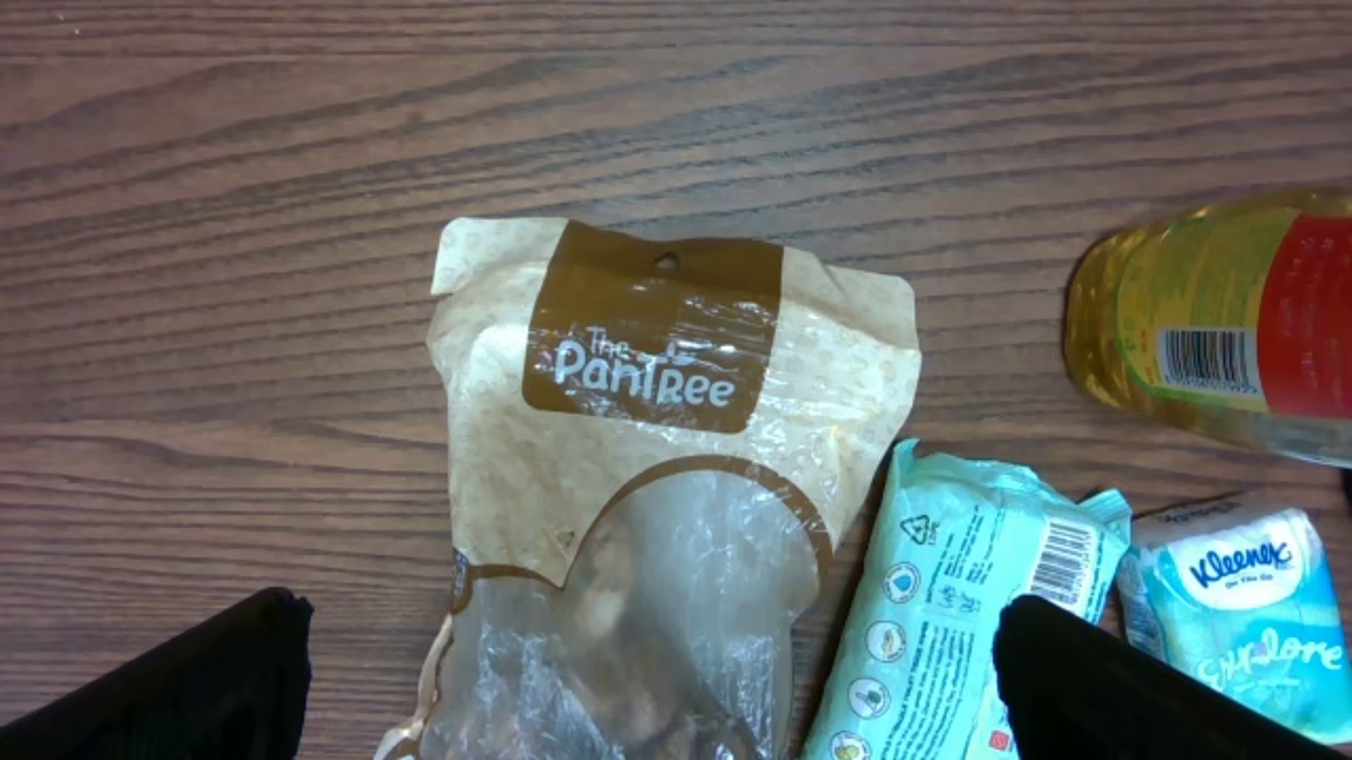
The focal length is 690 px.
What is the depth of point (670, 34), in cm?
22.0
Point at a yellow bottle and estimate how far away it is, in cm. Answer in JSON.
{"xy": [1209, 309], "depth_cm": 16.4}
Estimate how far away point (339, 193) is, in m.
0.225
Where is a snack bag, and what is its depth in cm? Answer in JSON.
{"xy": [679, 376], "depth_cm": 20.1}
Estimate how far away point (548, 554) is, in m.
0.194
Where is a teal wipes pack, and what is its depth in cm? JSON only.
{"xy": [983, 539], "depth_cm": 21.3}
